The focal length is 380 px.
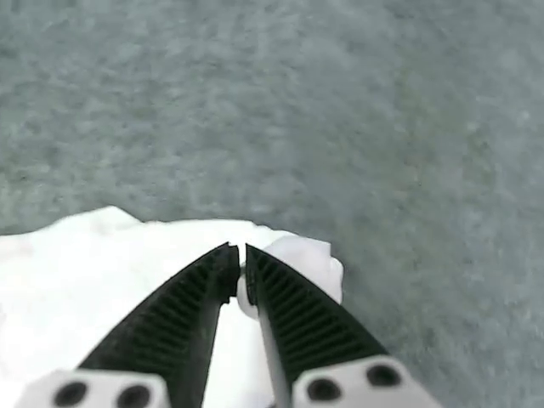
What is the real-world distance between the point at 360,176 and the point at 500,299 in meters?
0.108

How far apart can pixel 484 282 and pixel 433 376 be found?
5.9 cm

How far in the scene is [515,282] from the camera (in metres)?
0.216

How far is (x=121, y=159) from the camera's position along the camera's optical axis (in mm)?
177

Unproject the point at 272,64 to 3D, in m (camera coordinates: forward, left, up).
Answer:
(0.184, -0.003, 0.064)

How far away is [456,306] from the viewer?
0.212 meters

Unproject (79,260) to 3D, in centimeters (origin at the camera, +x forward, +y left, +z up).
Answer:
(17.7, 8.5, -2.9)

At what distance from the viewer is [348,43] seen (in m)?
0.190

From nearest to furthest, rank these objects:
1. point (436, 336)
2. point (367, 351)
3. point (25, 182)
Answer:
point (367, 351) < point (25, 182) < point (436, 336)

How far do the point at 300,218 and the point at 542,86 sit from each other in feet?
0.491

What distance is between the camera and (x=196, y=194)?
0.183m

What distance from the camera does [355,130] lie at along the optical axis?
0.635ft

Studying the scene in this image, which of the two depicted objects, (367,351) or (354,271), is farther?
(354,271)

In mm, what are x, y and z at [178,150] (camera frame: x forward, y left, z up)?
(180, 41, 22)

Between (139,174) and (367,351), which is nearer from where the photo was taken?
(367,351)

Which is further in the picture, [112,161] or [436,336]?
[436,336]

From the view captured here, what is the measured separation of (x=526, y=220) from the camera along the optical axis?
0.213 m

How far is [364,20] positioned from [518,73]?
0.089 m

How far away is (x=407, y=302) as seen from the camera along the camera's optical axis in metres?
0.207

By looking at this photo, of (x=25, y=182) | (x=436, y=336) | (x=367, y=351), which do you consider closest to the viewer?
(x=367, y=351)

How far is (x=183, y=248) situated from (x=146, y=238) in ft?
0.057

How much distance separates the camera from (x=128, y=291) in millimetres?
178

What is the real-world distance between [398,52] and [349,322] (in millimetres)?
150
